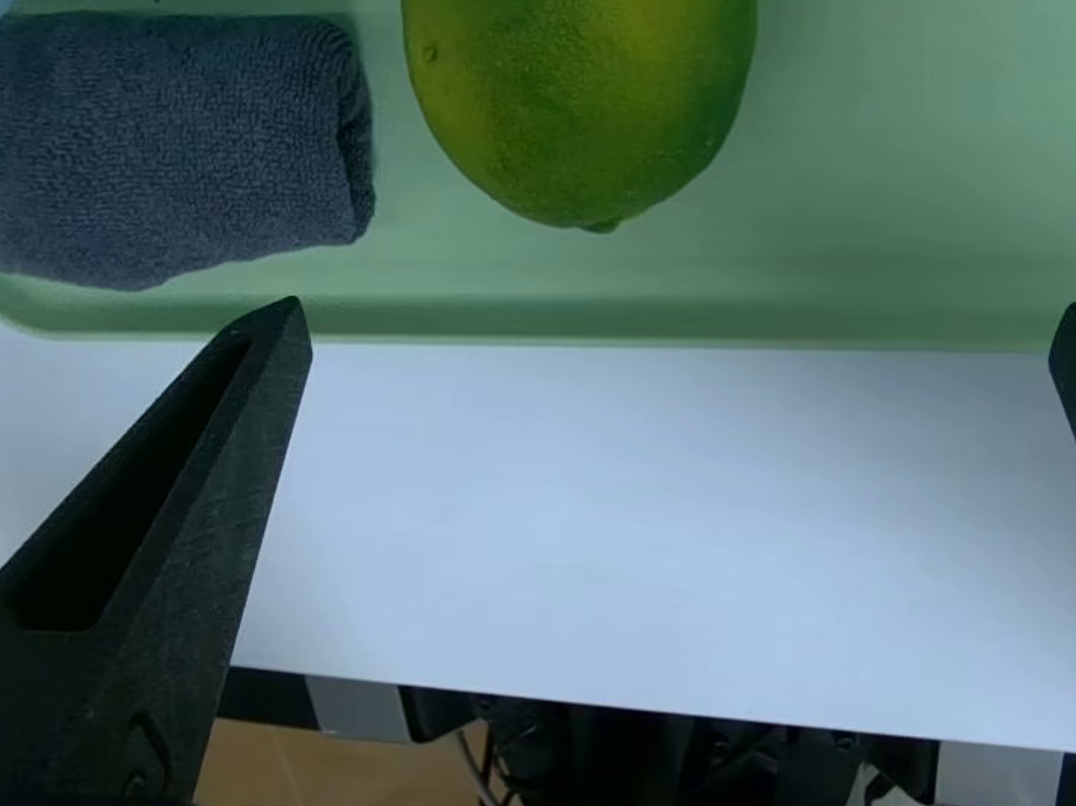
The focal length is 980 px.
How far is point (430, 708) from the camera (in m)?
0.511
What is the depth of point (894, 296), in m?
0.230
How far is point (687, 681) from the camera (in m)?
0.309
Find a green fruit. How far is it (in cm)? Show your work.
Pixel: (580, 17)
Edges: (403, 30), (756, 30)
Span in pixels = 756 - 403 = 353 px
Real span ≈ 6.2 cm
Depth = focal length · real span / span in pixels = 980 · 6.2 / 353 = 17.2 cm
